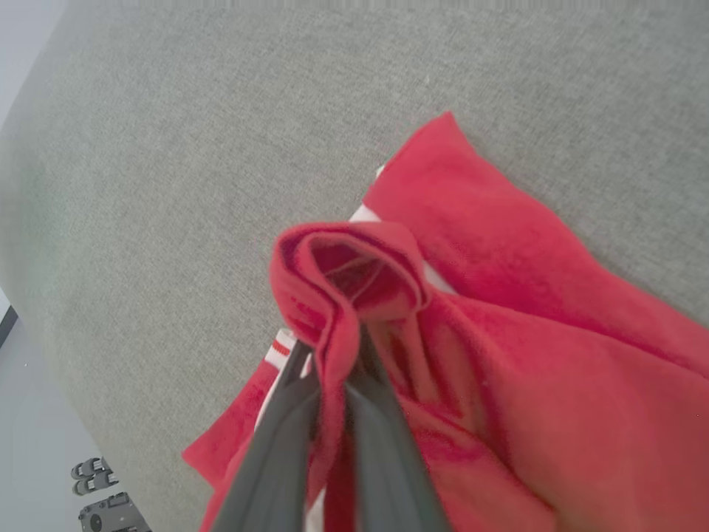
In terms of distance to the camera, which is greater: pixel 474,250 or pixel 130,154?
Pixel 130,154 is further.

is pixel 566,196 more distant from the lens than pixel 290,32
No.

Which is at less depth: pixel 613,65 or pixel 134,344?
Pixel 613,65, by the look of it.

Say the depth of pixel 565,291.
Looks like 12.0 cm.

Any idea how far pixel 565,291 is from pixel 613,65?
9.1 cm or so.

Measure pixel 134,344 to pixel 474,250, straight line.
My estimate is 19.8 cm.

